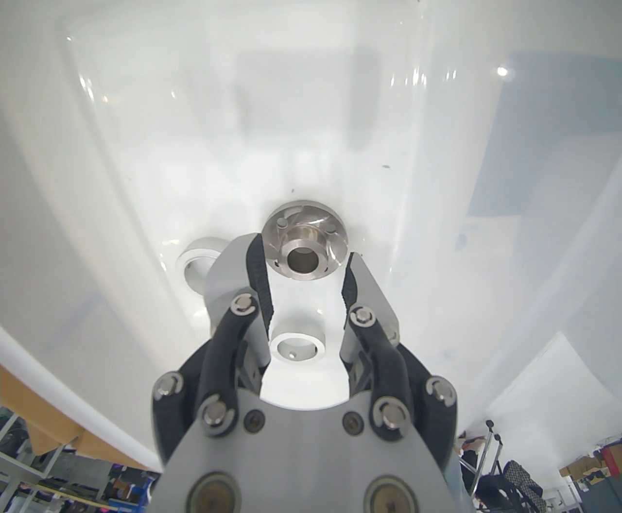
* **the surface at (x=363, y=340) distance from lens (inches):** 3.1
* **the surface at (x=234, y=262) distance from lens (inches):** 4.3
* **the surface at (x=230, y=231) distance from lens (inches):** 6.0
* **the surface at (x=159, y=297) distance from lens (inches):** 7.7
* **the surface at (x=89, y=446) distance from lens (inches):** 13.8
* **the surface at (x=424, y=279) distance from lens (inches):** 6.5
